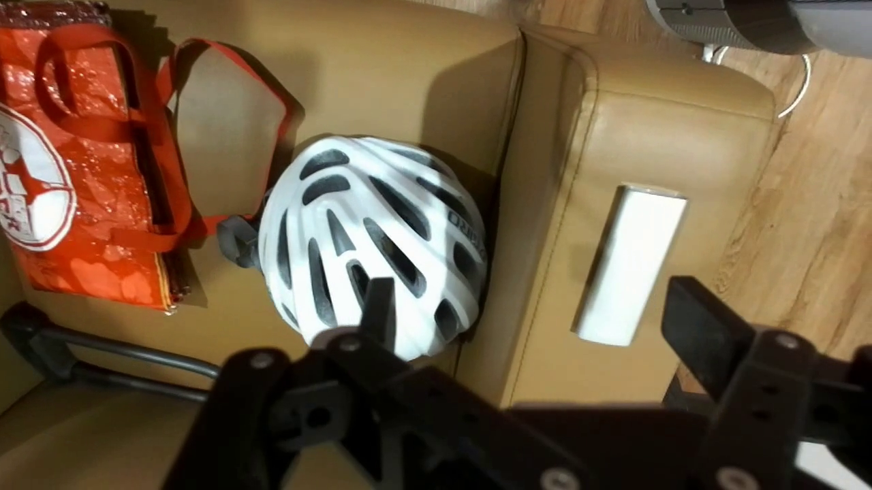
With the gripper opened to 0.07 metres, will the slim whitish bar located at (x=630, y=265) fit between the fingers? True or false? True.
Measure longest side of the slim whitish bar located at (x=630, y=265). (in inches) It measures roughly 3.8 inches.
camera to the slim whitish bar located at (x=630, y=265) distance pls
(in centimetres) Estimated at 27.0 centimetres.
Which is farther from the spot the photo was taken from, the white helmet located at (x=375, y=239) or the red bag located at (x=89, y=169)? It would be the red bag.
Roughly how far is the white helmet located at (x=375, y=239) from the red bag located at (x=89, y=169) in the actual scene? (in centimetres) About 29.8 centimetres.
